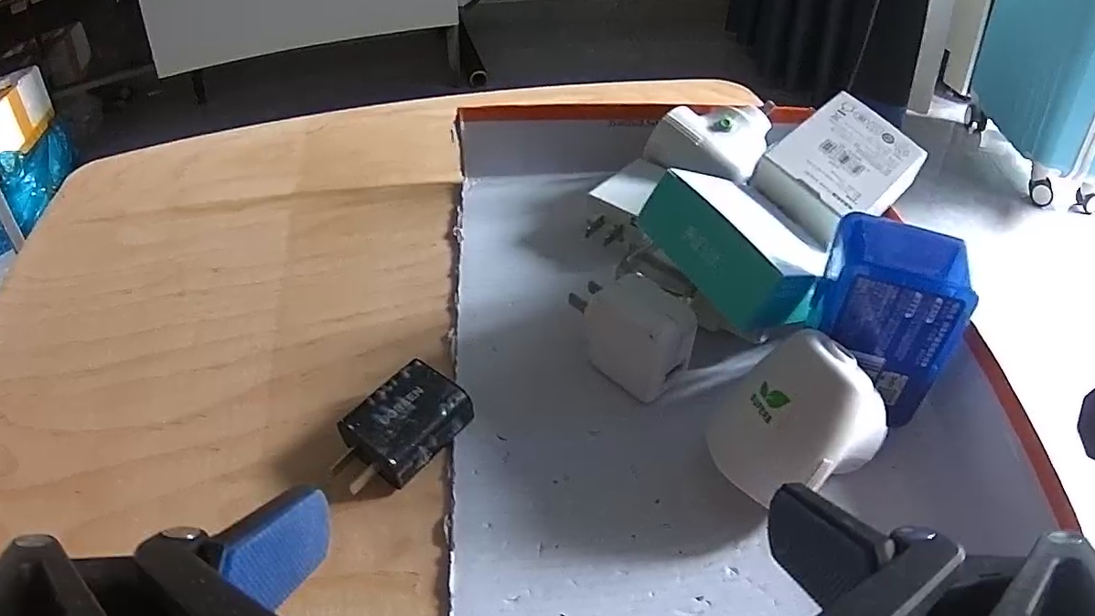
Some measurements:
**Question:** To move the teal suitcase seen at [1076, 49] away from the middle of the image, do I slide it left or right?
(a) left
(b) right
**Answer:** (b) right

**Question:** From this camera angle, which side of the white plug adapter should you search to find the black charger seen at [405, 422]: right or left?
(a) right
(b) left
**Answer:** (b) left

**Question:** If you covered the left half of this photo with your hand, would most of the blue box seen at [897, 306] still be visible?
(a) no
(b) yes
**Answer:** (b) yes

